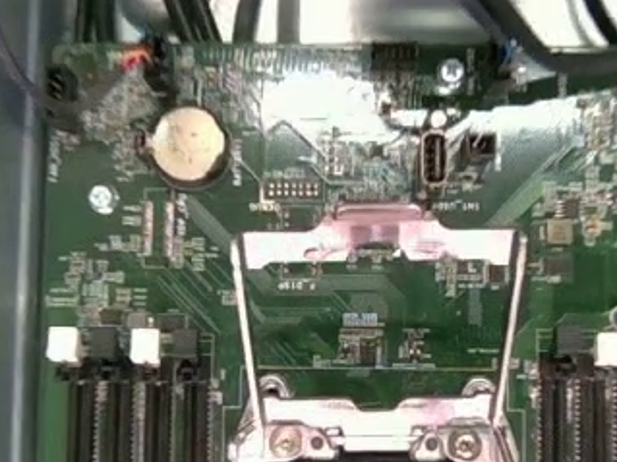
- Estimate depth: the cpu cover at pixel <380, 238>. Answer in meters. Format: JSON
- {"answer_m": 0.203}
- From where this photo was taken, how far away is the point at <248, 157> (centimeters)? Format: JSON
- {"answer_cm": 21.3}
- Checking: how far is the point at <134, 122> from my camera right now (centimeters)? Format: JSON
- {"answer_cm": 21.7}
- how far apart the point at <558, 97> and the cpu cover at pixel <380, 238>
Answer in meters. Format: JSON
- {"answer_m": 0.063}
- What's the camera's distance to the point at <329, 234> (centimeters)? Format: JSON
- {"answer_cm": 20.2}
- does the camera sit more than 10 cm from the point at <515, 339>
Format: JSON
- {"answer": true}
